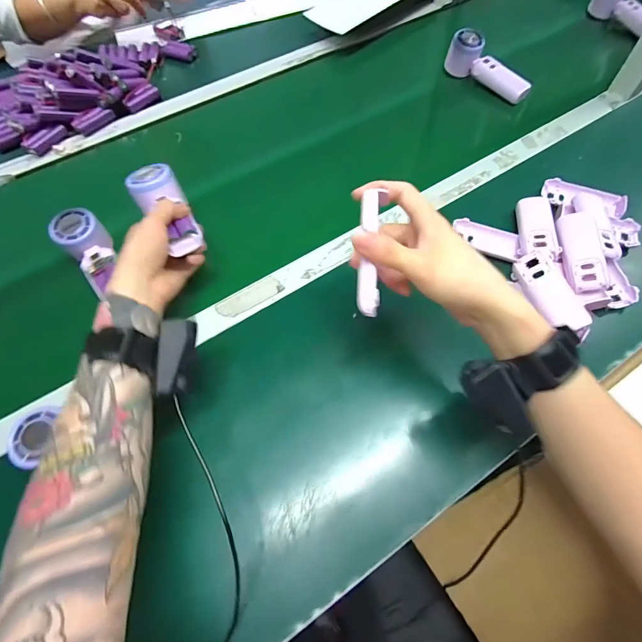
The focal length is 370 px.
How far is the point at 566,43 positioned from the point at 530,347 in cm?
85.8

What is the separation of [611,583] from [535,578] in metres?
0.072

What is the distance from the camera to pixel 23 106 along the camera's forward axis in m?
0.616

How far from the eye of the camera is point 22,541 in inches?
9.50

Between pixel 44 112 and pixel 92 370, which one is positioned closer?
pixel 92 370

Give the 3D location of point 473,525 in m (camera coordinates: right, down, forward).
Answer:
(0.178, 0.237, 0.429)

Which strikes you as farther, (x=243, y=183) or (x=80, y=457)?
(x=243, y=183)

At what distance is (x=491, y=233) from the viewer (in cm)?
50.1

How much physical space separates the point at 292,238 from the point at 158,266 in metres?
0.329

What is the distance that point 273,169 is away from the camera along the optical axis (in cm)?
65.5

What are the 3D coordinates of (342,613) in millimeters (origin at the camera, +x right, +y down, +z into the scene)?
(28, 360, 462)

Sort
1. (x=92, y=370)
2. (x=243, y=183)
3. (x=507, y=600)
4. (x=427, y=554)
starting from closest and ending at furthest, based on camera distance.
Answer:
(x=92, y=370), (x=507, y=600), (x=427, y=554), (x=243, y=183)

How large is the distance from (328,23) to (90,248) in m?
0.617

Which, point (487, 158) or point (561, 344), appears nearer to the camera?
point (561, 344)

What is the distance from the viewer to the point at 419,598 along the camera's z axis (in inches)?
18.03

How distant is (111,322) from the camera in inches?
13.72

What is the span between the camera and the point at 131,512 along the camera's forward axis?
287mm

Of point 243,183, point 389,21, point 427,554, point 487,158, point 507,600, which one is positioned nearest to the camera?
point 507,600

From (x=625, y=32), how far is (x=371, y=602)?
3.491 ft

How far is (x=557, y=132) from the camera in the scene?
23.13 inches

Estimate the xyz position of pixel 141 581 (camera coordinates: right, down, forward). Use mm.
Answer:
(-167, 242, 355)

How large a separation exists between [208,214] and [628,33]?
85.9cm

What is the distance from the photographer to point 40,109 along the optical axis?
61.4 centimetres
